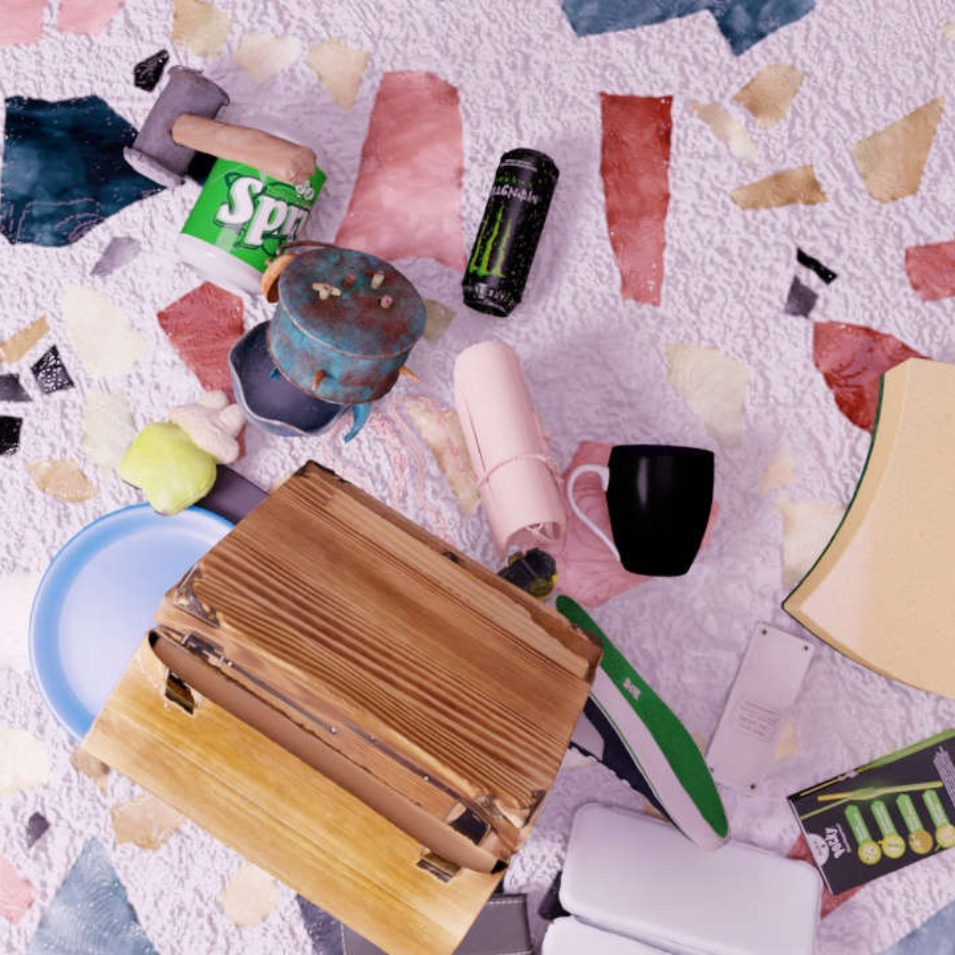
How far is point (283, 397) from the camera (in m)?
0.99
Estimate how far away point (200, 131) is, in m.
0.91
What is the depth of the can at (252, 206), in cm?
102.6
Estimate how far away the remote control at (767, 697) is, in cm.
100.6
